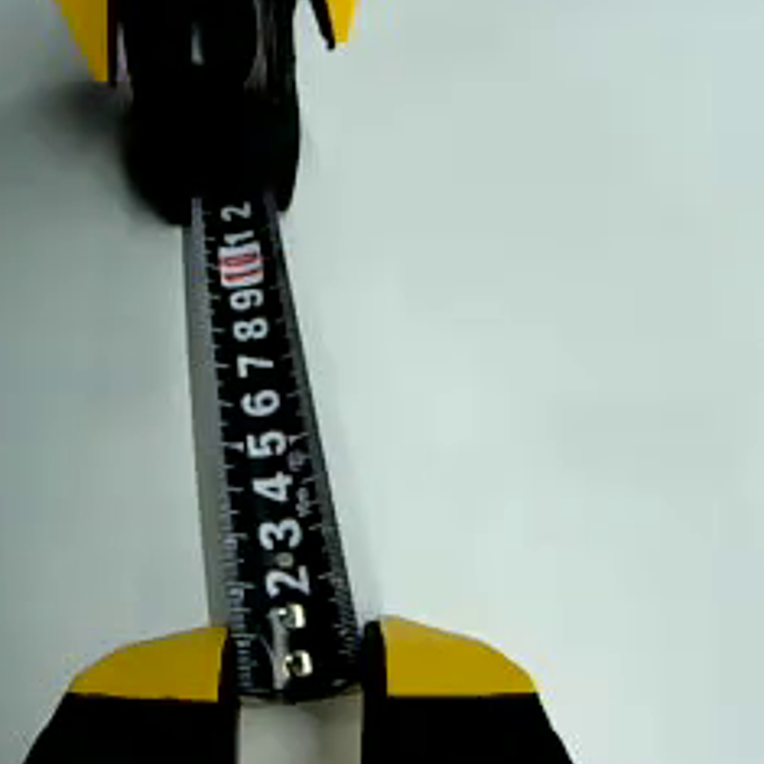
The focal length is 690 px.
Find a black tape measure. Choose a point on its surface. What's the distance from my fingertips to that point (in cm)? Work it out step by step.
Where the fingertips would meet: at (323, 601), depth ≈ 12.5 cm
Black tape measure: at (290, 619), depth ≈ 11.4 cm
Forward = object depth - fingertip depth = 11.4 - 12.5 = -1.1 cm
Right of the fingertips ≈ -0.6 cm
Down from the fingertips ≈ -0.2 cm
Straight-line distance = sqrt(forward^2 + right^2 + down^2) = sqrt((-1.1)^2 + (-0.6)^2 + (-0.2)^2) = 1.3 cm
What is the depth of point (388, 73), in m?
0.239
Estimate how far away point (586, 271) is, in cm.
18.1
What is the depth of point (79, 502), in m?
0.144
